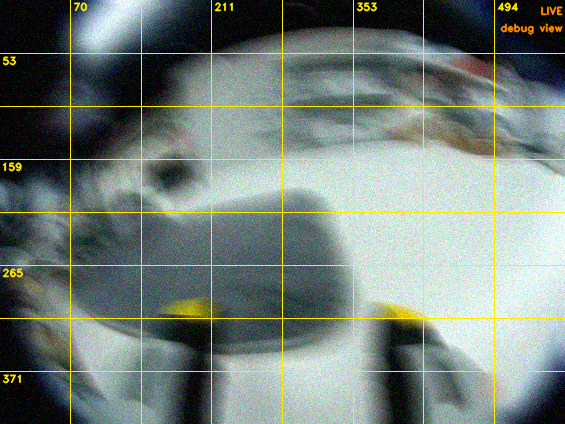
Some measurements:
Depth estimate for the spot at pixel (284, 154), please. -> 8.7 feet
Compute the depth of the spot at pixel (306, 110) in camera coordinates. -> 7.6 feet
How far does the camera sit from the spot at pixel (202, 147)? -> 8.3 feet
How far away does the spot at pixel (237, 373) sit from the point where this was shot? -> 0.3 feet
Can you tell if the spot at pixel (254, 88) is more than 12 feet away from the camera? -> no
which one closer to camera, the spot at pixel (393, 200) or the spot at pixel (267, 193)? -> the spot at pixel (393, 200)
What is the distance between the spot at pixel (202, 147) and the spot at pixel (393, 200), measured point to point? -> 9.6 feet
